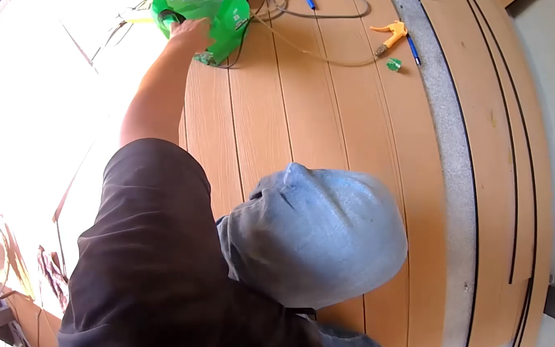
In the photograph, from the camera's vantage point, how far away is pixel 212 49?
2.133ft

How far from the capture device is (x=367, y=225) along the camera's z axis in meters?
0.210

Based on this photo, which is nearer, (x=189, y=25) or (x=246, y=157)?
(x=189, y=25)

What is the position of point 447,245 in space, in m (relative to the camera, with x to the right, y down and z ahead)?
(0.557, 0.225, 0.673)

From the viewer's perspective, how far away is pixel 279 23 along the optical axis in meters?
0.736

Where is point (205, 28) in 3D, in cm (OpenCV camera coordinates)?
(-16.0, -32.5, 48.4)

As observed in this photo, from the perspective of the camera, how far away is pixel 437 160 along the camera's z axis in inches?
26.56

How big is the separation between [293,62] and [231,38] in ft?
0.668

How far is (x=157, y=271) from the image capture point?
144 millimetres

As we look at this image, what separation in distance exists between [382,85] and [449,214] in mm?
464

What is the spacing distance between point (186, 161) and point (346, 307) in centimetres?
66.0

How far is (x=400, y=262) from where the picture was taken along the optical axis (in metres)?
0.220

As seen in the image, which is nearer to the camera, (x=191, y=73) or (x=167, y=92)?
(x=167, y=92)

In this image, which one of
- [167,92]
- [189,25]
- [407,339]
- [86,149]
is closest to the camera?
[167,92]

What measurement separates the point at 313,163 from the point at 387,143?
22.7 cm

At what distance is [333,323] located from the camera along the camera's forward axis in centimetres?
66.9

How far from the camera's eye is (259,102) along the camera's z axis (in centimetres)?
72.4

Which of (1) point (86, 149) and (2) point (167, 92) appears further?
(1) point (86, 149)

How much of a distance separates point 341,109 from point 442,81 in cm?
41.4

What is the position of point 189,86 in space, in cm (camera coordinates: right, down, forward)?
(-28.2, -28.3, 75.0)

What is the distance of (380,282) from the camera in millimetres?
215

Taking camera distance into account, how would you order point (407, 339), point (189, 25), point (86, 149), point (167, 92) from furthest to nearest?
point (86, 149) → point (407, 339) → point (189, 25) → point (167, 92)

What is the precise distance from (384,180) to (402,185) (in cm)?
5.9
